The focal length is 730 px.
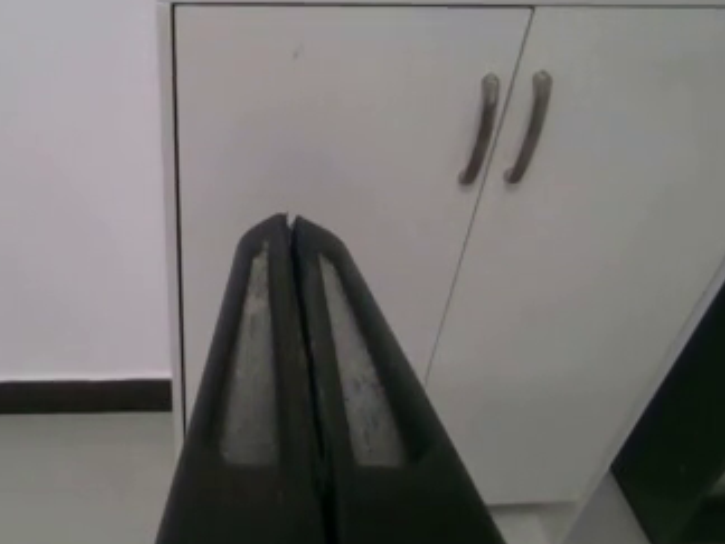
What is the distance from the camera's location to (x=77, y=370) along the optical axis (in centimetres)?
101.6

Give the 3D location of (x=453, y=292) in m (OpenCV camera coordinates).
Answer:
(0.075, 0.018, 0.666)

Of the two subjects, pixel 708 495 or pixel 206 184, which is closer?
pixel 206 184

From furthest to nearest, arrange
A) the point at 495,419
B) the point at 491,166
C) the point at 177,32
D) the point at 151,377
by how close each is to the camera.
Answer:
the point at 151,377, the point at 495,419, the point at 491,166, the point at 177,32

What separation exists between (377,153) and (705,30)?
0.767ft

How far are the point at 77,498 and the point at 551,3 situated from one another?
84.9 centimetres

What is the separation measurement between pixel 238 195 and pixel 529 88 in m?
0.22

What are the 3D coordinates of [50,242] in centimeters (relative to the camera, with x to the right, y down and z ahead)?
(-38.7, -3.6, 86.4)

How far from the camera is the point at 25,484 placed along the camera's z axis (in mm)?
968

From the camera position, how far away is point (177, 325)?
1.988 ft

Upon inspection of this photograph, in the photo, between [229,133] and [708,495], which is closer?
[229,133]

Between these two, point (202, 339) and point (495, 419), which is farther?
point (495, 419)

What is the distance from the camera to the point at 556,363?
30.04 inches

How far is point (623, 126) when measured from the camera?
1.924 ft

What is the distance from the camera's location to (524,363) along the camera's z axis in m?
0.75

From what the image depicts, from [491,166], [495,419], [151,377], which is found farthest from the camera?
[151,377]

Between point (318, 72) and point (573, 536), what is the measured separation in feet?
2.70

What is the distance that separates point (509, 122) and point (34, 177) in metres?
0.54

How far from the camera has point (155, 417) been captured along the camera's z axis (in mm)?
1085

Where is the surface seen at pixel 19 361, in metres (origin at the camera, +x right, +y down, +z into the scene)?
(-0.489, 0.129, 0.985)

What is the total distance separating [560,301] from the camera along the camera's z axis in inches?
27.68

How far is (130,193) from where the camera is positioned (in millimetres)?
842

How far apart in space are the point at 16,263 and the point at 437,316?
0.54m
